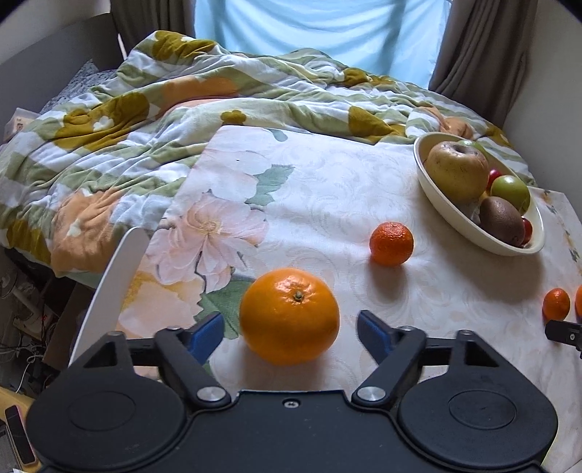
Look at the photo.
The vertical direction in the picture that takes the bowl at <445, 207> to the tangerine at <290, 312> is down.
Left/right direction to push the bowl at <445, 207> to the tangerine: left.
Pushing the bowl at <445, 207> to the tangerine moves it, in depth from the camera, closer
